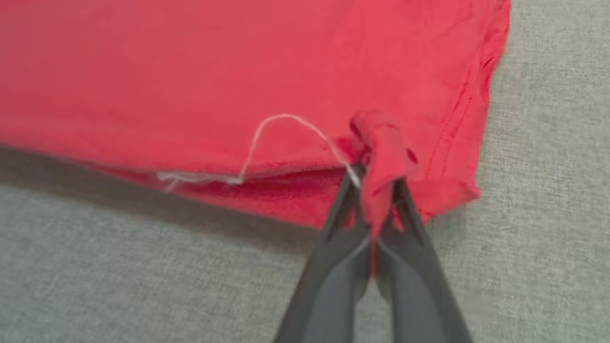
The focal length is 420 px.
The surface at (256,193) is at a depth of 155 mm.
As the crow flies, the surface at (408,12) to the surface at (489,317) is 145 mm.
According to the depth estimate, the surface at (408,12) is 199 mm from the camera.
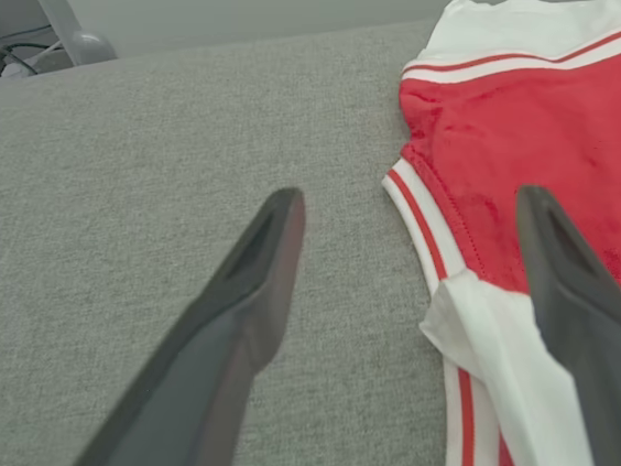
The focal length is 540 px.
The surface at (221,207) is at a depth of 225 mm.
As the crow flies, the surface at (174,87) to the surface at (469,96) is 152 mm.
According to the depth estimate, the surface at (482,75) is 237 mm from the camera.
